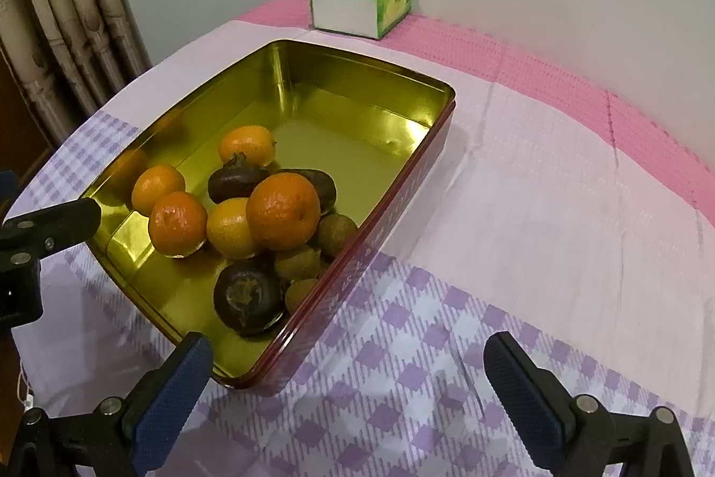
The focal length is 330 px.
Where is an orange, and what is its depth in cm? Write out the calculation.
Pixel: (284, 209)
Endpoints: (274, 174), (292, 248)
Apparent size = sqrt((292 - 274)^2 + (248 - 174)^2) = 76 px
Real size ≈ 3.7 cm
Depth = focal length * real size / apparent size = 330 * 3.7 / 76 = 16.1 cm
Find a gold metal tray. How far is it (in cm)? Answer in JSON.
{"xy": [349, 115], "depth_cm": 26.3}
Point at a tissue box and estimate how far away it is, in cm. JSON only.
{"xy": [364, 5], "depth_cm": 31.5}
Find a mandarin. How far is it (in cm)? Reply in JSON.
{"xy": [255, 142], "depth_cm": 20.8}
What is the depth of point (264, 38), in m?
0.36
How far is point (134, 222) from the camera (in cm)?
20.6
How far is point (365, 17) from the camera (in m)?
0.33
